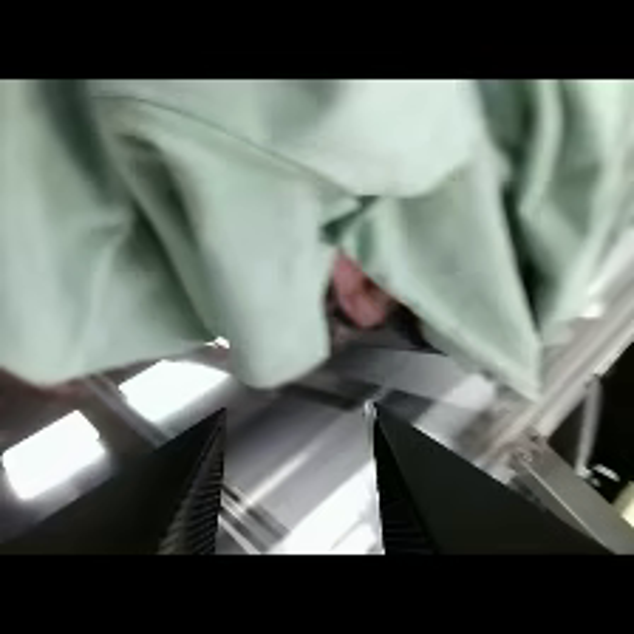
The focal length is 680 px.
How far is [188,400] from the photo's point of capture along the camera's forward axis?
299 millimetres

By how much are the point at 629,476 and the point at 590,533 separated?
21.5 centimetres

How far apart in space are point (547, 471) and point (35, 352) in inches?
15.42

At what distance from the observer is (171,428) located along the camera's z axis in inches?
11.68

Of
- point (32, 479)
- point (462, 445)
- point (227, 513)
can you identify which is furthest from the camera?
point (462, 445)

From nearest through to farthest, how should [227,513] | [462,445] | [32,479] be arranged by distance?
1. [32,479]
2. [227,513]
3. [462,445]

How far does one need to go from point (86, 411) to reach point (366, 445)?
19.3 centimetres

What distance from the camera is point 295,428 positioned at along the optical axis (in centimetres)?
36.6

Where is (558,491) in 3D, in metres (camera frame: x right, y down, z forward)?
(0.183, 0.114, 0.473)

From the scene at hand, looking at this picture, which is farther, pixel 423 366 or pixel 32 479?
pixel 423 366

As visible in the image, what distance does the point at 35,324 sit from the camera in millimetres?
214

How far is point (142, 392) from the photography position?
0.915ft

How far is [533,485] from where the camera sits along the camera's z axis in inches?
19.19

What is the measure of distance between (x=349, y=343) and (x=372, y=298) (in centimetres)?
2.8

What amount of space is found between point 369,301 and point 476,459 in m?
0.20

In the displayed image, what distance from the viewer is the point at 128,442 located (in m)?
0.28

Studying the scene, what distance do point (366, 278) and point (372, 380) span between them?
0.245 ft

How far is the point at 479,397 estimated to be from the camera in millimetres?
479

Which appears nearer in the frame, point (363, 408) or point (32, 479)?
point (32, 479)

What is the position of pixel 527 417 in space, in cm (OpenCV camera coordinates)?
(18.2, 7.0, 53.2)

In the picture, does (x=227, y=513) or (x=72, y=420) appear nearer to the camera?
(x=72, y=420)

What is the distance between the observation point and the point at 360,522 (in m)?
0.41

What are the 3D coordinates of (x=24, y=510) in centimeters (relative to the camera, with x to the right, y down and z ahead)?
(-10.3, 7.0, 25.8)
